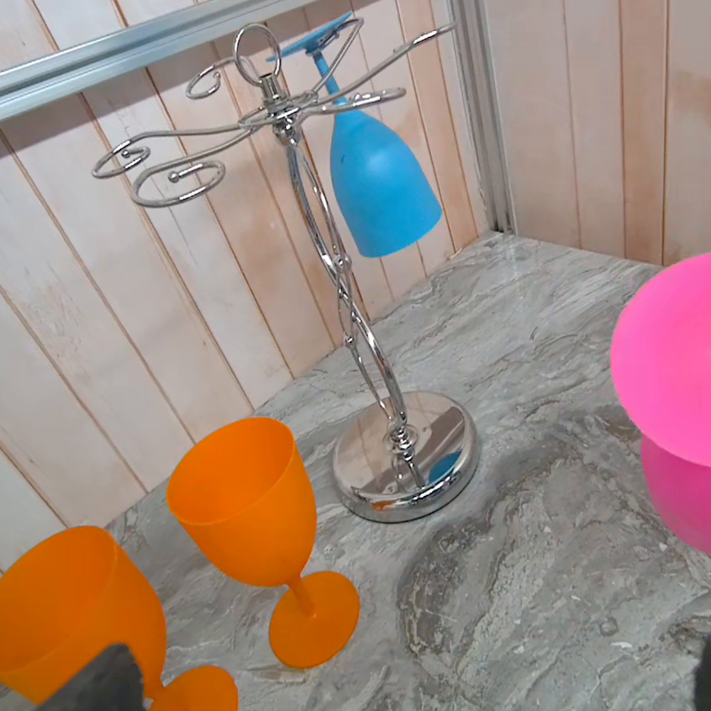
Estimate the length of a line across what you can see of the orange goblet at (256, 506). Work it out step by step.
True size ≈ 18.5 cm
Opposite edges: (206, 437), (351, 636)
Apparent size = √((351 − 206)² + (636 − 437)²) = 246 px
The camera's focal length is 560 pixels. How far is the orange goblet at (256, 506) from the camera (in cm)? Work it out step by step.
Depth = focal length × true size / apparent size = 560 × 18.5 / 246 = 42.1 cm
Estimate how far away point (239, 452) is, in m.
0.395
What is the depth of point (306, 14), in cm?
64.3
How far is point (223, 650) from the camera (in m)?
0.452
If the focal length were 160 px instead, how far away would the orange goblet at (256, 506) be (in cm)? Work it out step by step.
Depth = focal length × true size / apparent size = 160 × 18.5 / 246 = 12.0 cm
